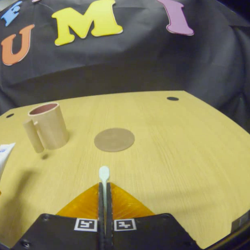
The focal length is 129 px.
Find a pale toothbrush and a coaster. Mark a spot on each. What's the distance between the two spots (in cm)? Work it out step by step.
Pale toothbrush: at (104, 177), depth ≈ 14.0 cm
Coaster: at (114, 139), depth ≈ 29.8 cm
Offset across the image ≈ 4.0 cm
Depth offset = 29.8 - 14.0 = 15.8 cm
Total distance = √(offset across the image² + depth offset²) = √(4.0² + 15.8²) = 16.3 cm
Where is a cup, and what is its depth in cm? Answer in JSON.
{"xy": [47, 126], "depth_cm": 26.5}
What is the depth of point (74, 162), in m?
0.24
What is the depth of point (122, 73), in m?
0.58
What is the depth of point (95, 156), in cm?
25.5
